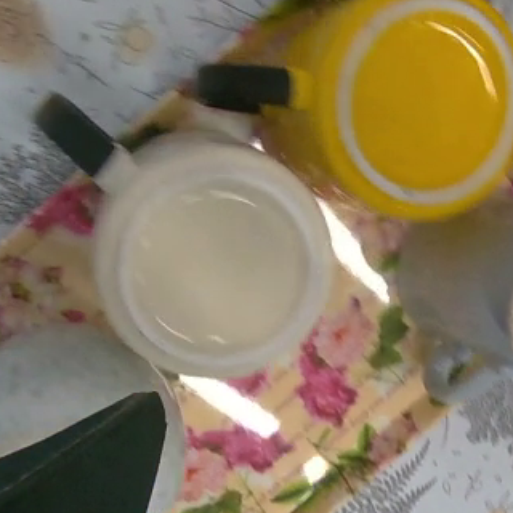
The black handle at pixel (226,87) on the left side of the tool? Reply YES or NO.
YES
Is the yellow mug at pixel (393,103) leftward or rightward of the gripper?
Right
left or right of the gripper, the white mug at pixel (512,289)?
Right
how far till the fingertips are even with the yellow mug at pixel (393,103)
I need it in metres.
0.116 metres
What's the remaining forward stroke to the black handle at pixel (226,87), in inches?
5.1 inches
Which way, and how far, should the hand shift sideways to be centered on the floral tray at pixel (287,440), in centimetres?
Left: 3.4 centimetres
